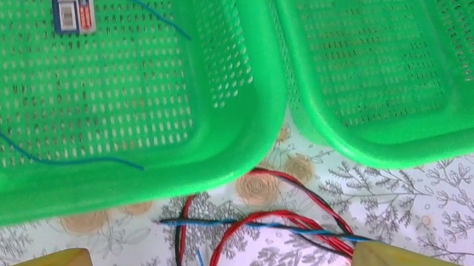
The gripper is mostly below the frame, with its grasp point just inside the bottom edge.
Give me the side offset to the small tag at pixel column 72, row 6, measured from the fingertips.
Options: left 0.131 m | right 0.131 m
left 0.131 m
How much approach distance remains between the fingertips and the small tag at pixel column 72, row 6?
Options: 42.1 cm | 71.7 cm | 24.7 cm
24.7 cm
